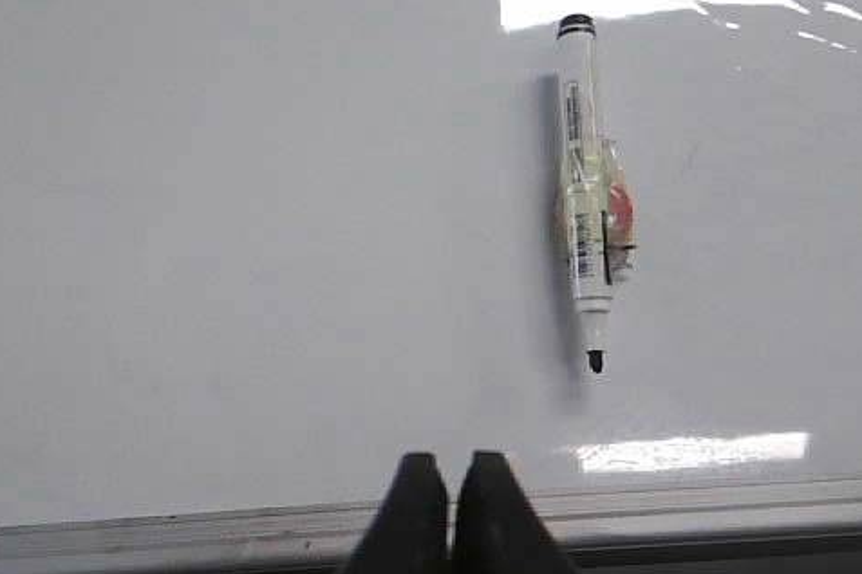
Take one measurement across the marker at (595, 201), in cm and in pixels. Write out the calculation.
Actual size ~ 13.3 cm
Edges: (592, 20), (599, 372)
Apparent size = sqrt((599 - 592)**2 + (372 - 20)**2) = 352 px
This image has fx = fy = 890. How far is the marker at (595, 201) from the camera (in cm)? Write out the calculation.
Distance = focal length * actual size / apparent size = 890 * 13.3 / 352 = 33.6 cm
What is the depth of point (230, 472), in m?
0.320
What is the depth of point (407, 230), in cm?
34.5
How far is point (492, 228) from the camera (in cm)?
34.6
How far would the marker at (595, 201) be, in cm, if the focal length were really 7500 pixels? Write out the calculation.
Distance = focal length * actual size / apparent size = 7500 * 13.3 / 352 = 283.4 cm
